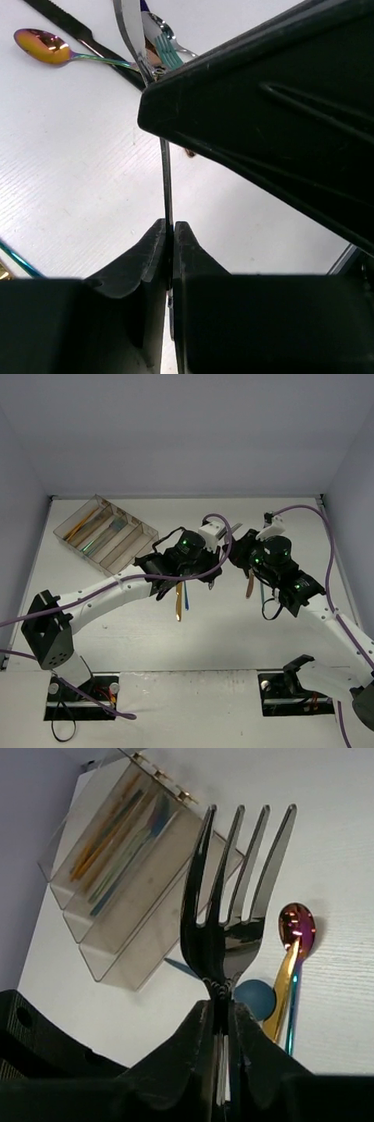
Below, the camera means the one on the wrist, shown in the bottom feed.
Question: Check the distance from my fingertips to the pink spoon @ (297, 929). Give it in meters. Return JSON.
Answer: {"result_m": 0.268}

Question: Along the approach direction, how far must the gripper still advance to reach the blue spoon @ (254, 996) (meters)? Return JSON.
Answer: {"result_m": 0.160}

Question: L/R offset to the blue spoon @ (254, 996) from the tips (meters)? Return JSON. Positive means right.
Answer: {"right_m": 0.033}

